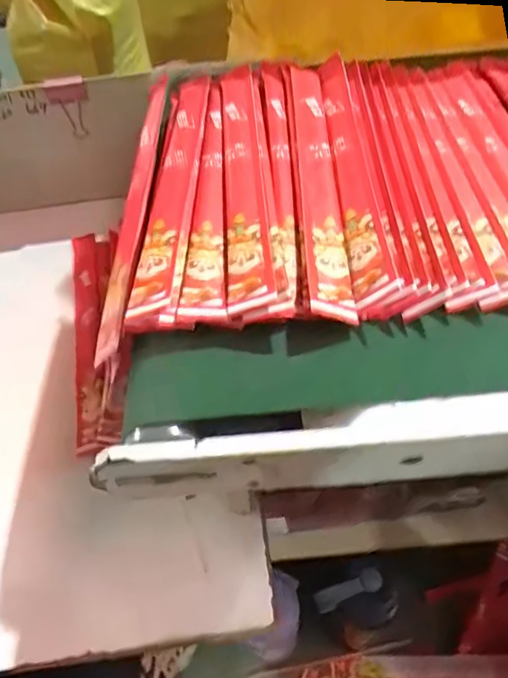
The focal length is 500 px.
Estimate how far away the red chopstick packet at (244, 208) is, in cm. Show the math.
Endpoints: (243, 66), (251, 310)
Physical size ~ 18.1 cm
Apparent size = sqrt((251 - 243)**2 + (310 - 66)**2) = 244 px
Distance = focal length * physical size / apparent size = 500 * 18.1 / 244 = 37.1 cm
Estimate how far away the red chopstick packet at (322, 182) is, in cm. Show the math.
Endpoints: (293, 66), (335, 320)
Physical size ~ 18.3 cm
Apparent size = sqrt((335 - 293)**2 + (320 - 66)**2) = 257 px
Distance = focal length * physical size / apparent size = 500 * 18.3 / 257 = 35.6 cm
